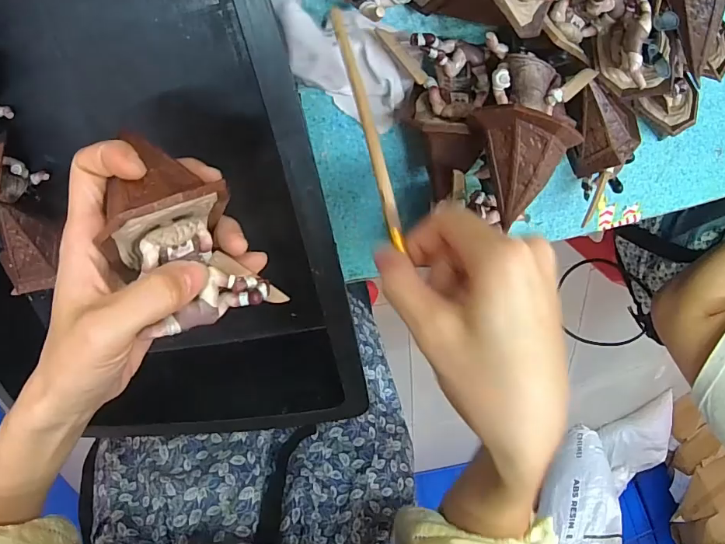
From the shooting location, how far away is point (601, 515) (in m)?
1.458

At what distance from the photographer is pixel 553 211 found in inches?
15.01

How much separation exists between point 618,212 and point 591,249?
0.535 m

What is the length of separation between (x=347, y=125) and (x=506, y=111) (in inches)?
4.92

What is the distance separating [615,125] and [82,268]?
32.6cm

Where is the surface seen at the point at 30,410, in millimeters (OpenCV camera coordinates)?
(-156, 74, 187)

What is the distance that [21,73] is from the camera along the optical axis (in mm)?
252

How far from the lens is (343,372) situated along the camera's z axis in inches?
12.84

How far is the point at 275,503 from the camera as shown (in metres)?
0.407

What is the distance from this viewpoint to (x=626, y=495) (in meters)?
1.666

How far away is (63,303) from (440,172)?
0.234m

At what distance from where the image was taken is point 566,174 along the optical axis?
0.366 metres

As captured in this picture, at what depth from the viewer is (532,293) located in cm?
18.9

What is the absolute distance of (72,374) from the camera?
0.173m

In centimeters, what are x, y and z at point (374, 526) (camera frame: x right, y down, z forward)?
(2.6, 25.3, 43.5)

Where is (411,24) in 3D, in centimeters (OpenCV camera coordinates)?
(3.9, -15.7, 28.4)
